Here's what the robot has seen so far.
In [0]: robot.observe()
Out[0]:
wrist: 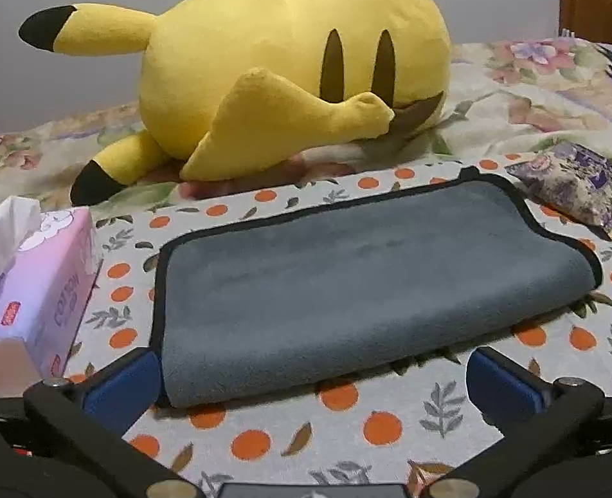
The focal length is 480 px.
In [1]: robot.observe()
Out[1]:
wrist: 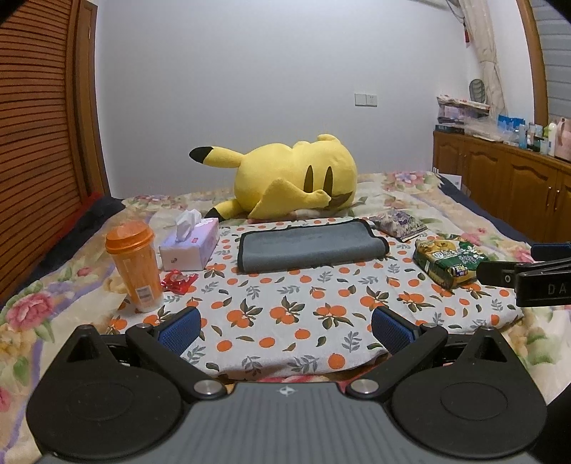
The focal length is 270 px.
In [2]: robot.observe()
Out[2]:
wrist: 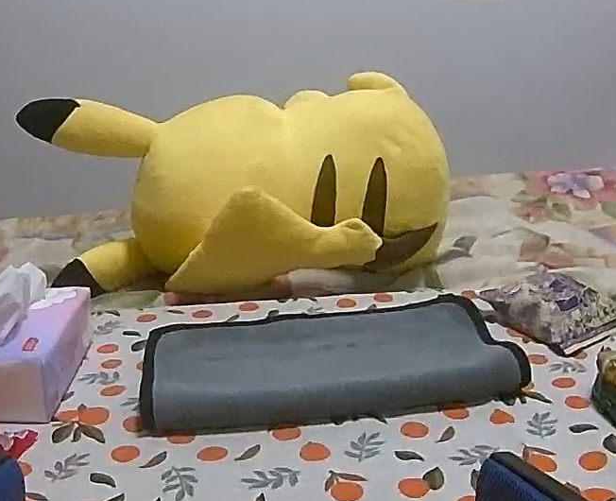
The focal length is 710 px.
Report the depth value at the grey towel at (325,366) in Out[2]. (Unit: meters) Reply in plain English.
The grey towel at (325,366) in Out[2] sits 0.562 m from the camera.
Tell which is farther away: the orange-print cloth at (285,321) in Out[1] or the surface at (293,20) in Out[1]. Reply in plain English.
Comparing the surface at (293,20) in Out[1] and the orange-print cloth at (285,321) in Out[1], the more distant object is the surface at (293,20) in Out[1].
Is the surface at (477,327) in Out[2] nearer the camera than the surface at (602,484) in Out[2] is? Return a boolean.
false
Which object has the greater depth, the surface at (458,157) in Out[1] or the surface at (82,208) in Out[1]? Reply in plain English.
Between the surface at (458,157) in Out[1] and the surface at (82,208) in Out[1], the greater distance from the camera belongs to the surface at (458,157) in Out[1].
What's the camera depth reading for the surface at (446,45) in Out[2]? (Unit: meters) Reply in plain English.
The surface at (446,45) in Out[2] is at a depth of 1.892 m.
